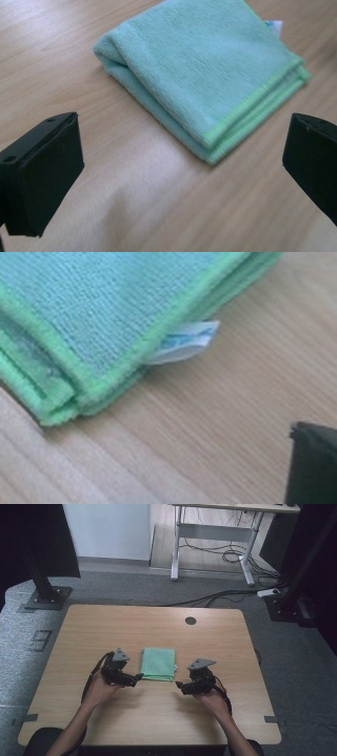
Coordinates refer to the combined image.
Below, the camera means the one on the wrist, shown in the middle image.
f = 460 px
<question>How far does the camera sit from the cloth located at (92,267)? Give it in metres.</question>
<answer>I'd estimate 0.158 metres.</answer>
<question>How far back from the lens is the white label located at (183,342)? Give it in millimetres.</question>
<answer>153 millimetres.</answer>
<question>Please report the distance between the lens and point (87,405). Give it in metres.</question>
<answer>0.142 metres.</answer>
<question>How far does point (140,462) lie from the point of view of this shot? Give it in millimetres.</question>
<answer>About 144 millimetres.</answer>
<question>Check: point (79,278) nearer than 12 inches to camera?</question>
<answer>Yes</answer>
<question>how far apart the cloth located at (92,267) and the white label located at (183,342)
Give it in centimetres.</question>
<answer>About 4.0 centimetres.</answer>
